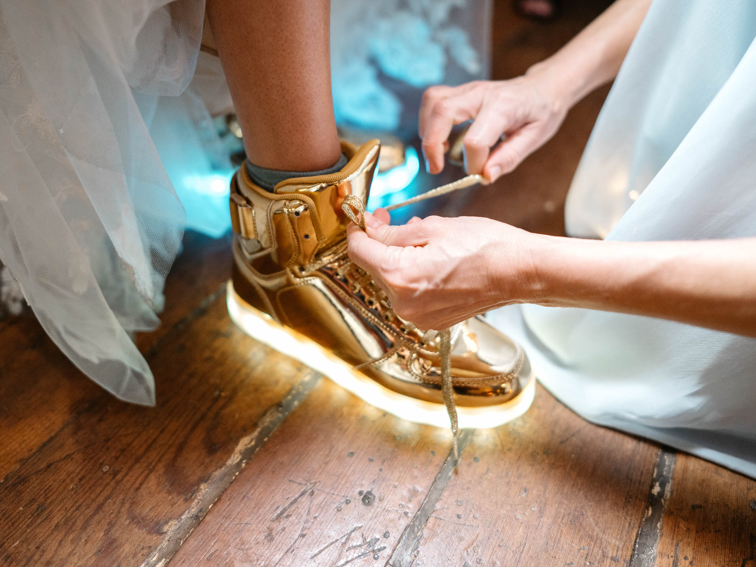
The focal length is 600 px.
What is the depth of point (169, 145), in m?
0.56
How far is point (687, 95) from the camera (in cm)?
50.1
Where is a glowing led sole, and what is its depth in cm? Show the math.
Location: (363, 382)
Opposite edges: (230, 314), (507, 422)
Apparent size = √((507 - 230)² + (422 - 314)²) = 297 px
Real size ≈ 25.9 cm
Distance = focal length · real size / apparent size = 600 · 25.9 / 297 = 52.3 cm
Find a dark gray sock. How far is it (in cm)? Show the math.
Location: (282, 175)
Opposite edges: (251, 177), (346, 164)
Apparent size = √((346 - 251)² + (177 - 164)²) = 96 px
Real size ≈ 7.9 cm
Distance = focal length · real size / apparent size = 600 · 7.9 / 96 = 49.4 cm
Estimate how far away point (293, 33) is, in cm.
41.6
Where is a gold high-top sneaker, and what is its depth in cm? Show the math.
Location: (355, 309)
Opposite edges: (230, 202), (504, 422)
Apparent size = √((504 - 230)² + (422 - 202)²) = 351 px
Real size ≈ 29.1 cm
Distance = focal length · real size / apparent size = 600 · 29.1 / 351 = 49.7 cm
